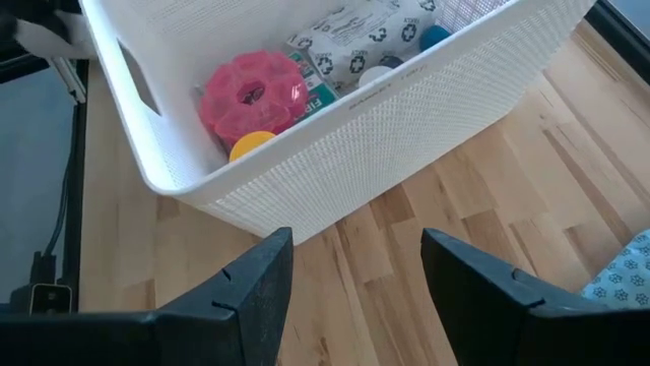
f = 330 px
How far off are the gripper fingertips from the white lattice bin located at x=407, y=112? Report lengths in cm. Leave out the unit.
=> 15.0
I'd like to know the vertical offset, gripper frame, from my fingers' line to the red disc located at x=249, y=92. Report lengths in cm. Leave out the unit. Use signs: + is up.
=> 2.1
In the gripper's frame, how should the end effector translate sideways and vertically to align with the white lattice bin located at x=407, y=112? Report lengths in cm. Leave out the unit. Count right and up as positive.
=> 4.3, 2.1
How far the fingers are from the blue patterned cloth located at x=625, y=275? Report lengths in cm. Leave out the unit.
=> 31.9
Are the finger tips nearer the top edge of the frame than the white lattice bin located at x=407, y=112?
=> no
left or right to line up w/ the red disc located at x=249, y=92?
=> left
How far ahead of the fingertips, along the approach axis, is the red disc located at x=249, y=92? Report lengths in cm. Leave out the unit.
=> 30.5
